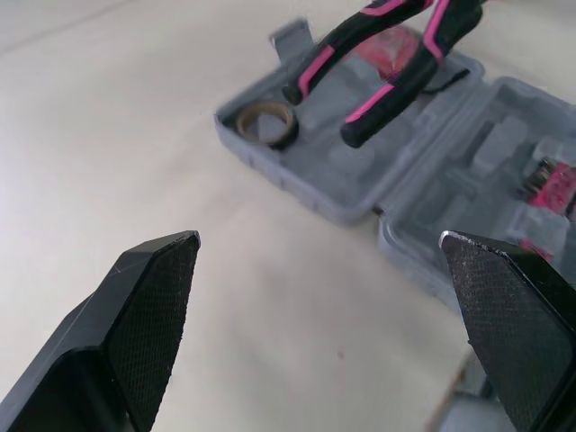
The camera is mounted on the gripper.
From the viewpoint of this shot, is the spot at <533, 253> under 30 millimetres away? no
Where along the depth axis is the spot at <452, 83>, counting from the camera? Answer in millimeters. around 280 millimetres
Distance between the spot at <490, 328> and the spot at <357, 382> please
Answer in millimeters. around 102 millimetres
am i right that the spot at <372, 224> is further from camera than the spot at <452, 388> yes
Tell me if the spot at <357, 382> is farther away than the spot at <490, 328>. yes
How far does the spot at <371, 395> lie from the point of view of this shot? Answer in millimeters. around 164 millimetres
